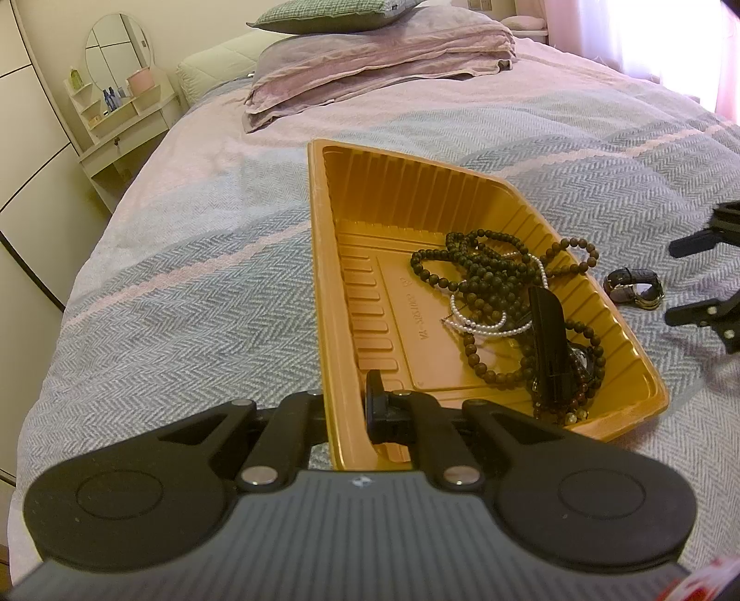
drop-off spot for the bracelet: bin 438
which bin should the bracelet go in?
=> bin 438
Now find how far pixel 646,199 is from the gold plastic tray at pixel 352,259. Report lengths in inches.
=> 14.0
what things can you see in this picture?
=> a bed, pillows, a plastic tray, beaded strands, a watch, a mirror, a small vanity table and robot grippers
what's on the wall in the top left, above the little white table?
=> a mirror
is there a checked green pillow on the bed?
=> yes, there's a green checked pillow at the top of the pile.
